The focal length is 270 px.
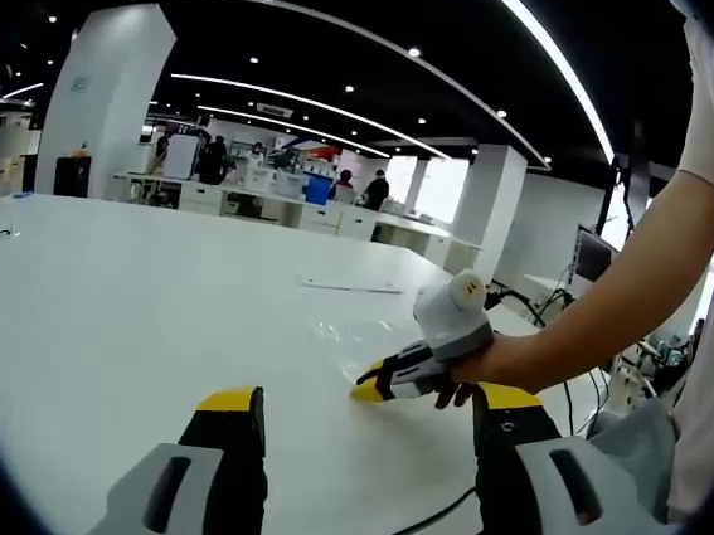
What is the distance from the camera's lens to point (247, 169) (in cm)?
218.6

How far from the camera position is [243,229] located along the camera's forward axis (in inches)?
35.87

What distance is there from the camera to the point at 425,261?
50.08 inches

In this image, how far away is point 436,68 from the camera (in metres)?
2.32

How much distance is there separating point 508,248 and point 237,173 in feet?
15.70

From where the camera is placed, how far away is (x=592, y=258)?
0.69m

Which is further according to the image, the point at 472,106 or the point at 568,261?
the point at 568,261

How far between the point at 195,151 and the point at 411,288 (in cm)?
229.8

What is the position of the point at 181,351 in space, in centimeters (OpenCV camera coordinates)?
(-23.0, 11.0, 28.1)

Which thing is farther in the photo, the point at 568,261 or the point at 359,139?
the point at 359,139

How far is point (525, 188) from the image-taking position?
14.267ft

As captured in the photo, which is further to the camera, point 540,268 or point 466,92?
point 540,268

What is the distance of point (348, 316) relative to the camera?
52.3 centimetres

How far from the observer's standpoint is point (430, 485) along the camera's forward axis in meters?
0.20

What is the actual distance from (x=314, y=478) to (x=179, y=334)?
265mm

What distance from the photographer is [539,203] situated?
405.4 cm

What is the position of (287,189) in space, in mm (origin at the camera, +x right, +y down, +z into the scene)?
(-728, -811, 2635)

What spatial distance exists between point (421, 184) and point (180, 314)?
19.144 feet

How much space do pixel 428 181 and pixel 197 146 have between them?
4977 mm

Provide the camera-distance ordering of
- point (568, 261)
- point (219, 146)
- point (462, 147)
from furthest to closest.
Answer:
1. point (462, 147)
2. point (568, 261)
3. point (219, 146)

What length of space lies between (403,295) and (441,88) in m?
3.62

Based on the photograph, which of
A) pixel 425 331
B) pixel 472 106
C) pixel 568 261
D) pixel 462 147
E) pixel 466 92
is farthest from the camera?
pixel 462 147

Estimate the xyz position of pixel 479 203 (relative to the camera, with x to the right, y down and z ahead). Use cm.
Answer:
(212.4, -112.1, 420.6)
